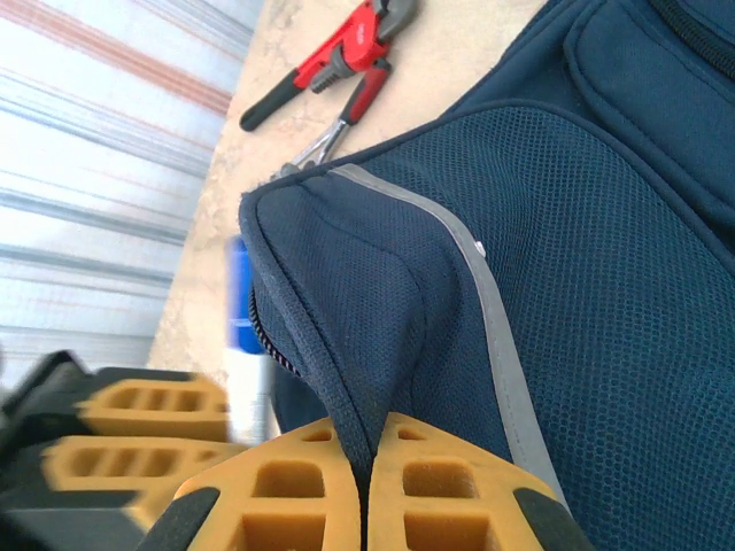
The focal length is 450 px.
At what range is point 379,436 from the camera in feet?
0.256

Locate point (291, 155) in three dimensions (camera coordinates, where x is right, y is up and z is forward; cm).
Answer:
(-8.4, 13.4, 51.6)

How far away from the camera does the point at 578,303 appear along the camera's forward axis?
0.492ft

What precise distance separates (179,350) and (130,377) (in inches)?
19.15

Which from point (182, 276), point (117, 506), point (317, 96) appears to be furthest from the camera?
point (182, 276)

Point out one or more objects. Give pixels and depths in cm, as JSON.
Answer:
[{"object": "red pipe wrench", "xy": [327, 59], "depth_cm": 46.1}]

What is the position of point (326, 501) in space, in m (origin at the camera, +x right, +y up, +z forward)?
(-0.005, -0.031, 0.061)

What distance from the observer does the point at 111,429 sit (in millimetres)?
164

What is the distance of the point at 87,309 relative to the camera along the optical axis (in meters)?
0.669

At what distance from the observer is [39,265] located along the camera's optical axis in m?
0.611

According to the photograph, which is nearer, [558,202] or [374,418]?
[374,418]

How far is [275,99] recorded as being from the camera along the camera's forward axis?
0.538m

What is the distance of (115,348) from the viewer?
716mm

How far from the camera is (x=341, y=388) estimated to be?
76 mm

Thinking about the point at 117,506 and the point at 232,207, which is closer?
the point at 117,506

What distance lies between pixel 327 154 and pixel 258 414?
34.9cm

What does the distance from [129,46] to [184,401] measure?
587 millimetres

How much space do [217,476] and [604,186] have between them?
15.8 centimetres
